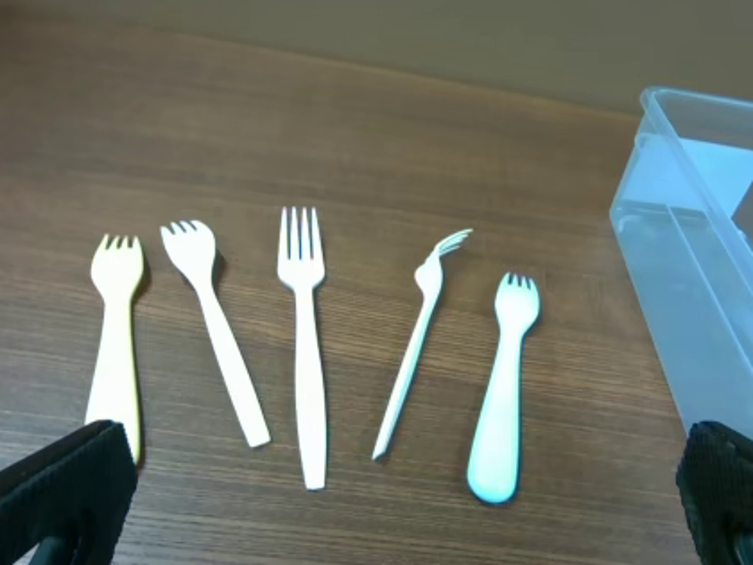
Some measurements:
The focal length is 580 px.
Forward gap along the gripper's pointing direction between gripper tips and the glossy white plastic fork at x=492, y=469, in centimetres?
11.8 centimetres
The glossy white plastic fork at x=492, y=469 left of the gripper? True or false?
false
